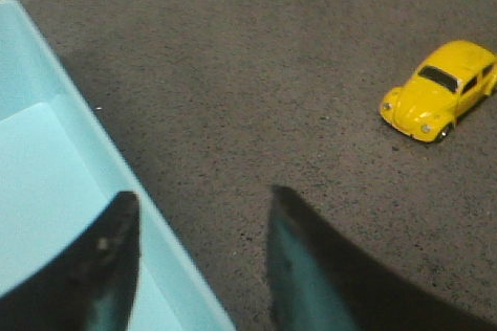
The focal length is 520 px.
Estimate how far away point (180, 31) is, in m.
0.504
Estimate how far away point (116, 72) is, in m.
0.473
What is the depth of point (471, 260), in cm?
31.0
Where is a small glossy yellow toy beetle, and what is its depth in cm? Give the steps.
Location: (461, 72)
Endpoints: (399, 130), (488, 50)
Size in pixels = √((488 − 399)² + (130 − 50)²) = 120 px
True size ≈ 9.0 cm
Depth = focal length × true size ÷ size in pixels = 520 × 9.0 ÷ 120 = 39.0 cm
